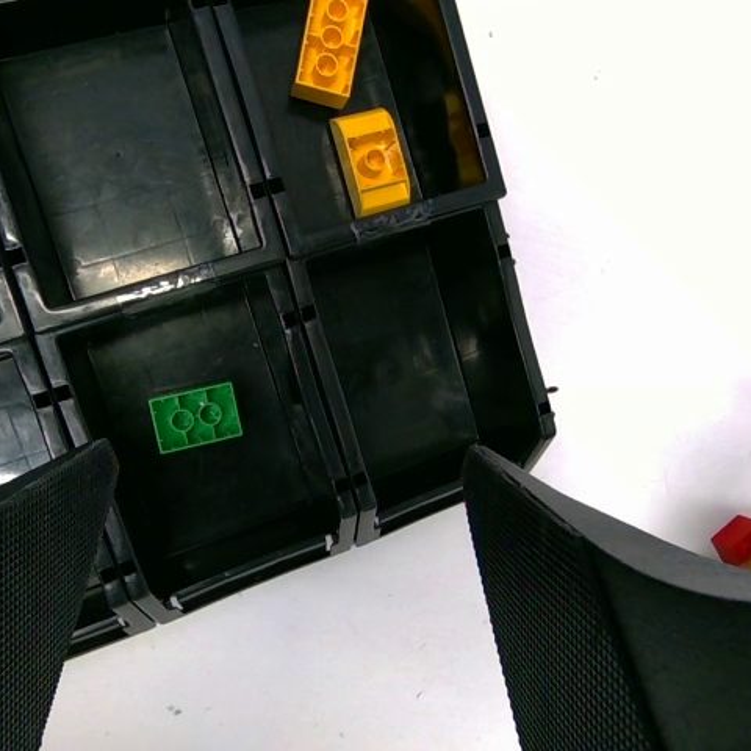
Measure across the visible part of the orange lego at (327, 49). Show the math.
Real size: about 3.2 cm
Endpoints: (303, 44), (356, 55)
Size in the image = sqrt((356 - 303)^2 + (55 - 44)^2) = 54 px
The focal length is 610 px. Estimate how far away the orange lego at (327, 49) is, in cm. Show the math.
Depth = focal length * real size / size in the image = 610 * 3.2 / 54 = 36.1 cm
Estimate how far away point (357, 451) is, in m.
0.311
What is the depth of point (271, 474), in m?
0.381
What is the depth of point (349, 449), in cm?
31.1
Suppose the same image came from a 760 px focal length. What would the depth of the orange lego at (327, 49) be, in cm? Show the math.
Depth = focal length * real size / size in the image = 760 * 3.2 / 54 = 45.0 cm
